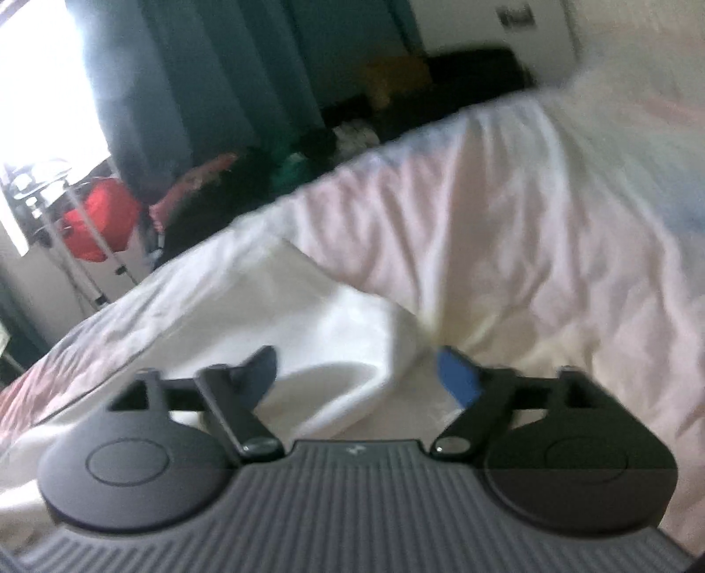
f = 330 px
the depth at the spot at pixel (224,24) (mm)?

around 1017 mm

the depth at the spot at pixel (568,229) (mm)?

around 258 mm

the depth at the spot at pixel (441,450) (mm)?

around 57 mm

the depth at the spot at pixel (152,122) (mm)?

around 1078 mm

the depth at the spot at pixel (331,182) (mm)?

around 484 mm

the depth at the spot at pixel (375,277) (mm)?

around 294 mm

